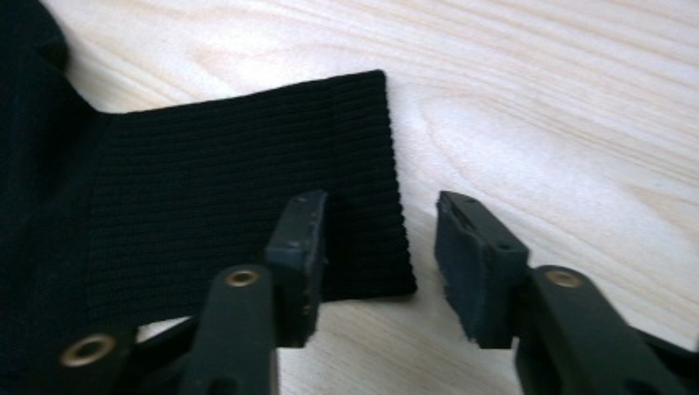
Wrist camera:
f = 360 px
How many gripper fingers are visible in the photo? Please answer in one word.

Two

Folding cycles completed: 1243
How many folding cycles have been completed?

1243 folding cycles

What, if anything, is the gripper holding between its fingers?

Nothing is held between them.

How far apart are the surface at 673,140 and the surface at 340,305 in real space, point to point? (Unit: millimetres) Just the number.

118

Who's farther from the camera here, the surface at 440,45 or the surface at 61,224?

surface at 440,45

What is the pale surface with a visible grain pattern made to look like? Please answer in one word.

Wood

